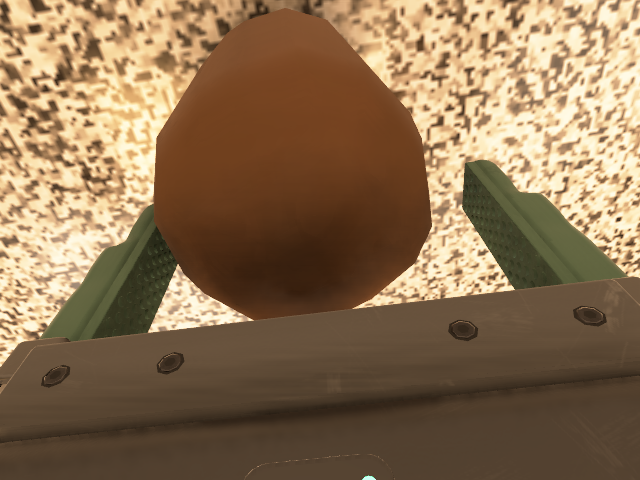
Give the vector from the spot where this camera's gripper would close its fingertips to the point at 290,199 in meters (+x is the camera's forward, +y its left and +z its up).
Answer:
(-0.061, 0.007, -0.004)

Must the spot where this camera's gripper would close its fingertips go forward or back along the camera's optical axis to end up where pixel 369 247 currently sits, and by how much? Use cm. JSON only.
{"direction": "back", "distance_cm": 5.0}

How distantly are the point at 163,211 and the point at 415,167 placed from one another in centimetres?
7.1

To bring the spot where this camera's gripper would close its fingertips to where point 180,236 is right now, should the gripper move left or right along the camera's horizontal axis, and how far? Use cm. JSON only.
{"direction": "left", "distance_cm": 3.8}

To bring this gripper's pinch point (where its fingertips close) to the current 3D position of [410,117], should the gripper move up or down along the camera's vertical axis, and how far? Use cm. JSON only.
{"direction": "up", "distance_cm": 2.4}

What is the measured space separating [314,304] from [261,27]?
0.371 feet

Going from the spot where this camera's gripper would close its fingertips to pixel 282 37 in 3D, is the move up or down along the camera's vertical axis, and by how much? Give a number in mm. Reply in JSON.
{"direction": "up", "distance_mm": 50}

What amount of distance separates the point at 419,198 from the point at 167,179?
70 mm

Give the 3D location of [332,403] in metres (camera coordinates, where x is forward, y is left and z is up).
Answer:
(0.063, -0.002, -0.025)

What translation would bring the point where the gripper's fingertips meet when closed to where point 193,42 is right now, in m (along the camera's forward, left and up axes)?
(0.076, 0.072, 0.099)

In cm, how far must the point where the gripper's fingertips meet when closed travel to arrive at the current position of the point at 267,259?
6.0

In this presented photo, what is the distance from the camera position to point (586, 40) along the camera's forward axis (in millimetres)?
260

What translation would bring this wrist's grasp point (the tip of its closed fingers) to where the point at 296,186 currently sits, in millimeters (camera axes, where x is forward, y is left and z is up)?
(-62, 5, -1)

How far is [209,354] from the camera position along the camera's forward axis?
0.073 m

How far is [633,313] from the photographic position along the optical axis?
0.224 ft

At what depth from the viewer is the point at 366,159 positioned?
0.105 meters

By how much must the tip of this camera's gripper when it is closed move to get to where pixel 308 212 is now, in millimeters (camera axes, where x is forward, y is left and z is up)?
(-59, 2, -7)

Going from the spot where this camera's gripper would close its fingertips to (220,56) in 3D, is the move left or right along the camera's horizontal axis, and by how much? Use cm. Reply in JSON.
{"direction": "left", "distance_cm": 3.4}

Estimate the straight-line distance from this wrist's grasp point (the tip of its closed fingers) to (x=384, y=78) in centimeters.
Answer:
13.6

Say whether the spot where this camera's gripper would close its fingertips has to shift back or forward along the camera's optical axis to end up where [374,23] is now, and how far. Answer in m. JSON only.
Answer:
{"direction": "forward", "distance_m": 0.079}
